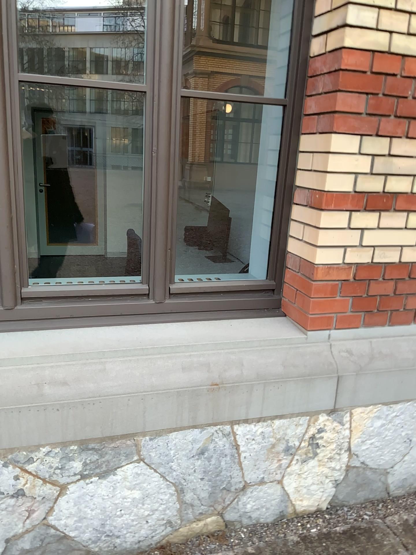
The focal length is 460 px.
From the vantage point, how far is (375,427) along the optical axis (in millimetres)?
1990

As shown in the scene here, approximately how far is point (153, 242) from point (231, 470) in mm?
965

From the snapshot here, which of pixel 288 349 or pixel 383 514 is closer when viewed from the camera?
pixel 288 349

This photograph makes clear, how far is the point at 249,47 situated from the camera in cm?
370

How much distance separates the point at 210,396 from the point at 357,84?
49.8 inches

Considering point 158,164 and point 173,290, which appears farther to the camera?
point 173,290

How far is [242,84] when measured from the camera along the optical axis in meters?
3.90

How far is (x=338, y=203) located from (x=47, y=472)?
145 cm

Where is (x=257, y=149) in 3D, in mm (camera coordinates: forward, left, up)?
(3418, -378, 909)

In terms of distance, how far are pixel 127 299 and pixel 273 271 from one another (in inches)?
26.2

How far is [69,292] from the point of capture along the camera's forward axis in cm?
180

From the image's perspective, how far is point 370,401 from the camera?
6.36ft

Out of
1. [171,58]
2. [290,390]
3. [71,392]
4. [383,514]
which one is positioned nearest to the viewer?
[71,392]

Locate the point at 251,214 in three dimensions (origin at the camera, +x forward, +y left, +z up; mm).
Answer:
(3512, -339, 435)

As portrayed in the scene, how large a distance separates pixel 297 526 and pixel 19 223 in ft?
5.54

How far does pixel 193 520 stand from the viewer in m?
1.87

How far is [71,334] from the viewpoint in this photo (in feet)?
5.48

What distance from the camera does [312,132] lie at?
178 cm

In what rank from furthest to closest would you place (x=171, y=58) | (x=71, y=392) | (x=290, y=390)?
1. (x=290, y=390)
2. (x=171, y=58)
3. (x=71, y=392)

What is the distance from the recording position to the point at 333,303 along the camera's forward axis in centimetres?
188

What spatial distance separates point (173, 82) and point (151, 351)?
1000 mm

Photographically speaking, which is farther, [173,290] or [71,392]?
[173,290]

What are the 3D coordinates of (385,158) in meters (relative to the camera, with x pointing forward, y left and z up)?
(1.75, -0.68, 0.43)
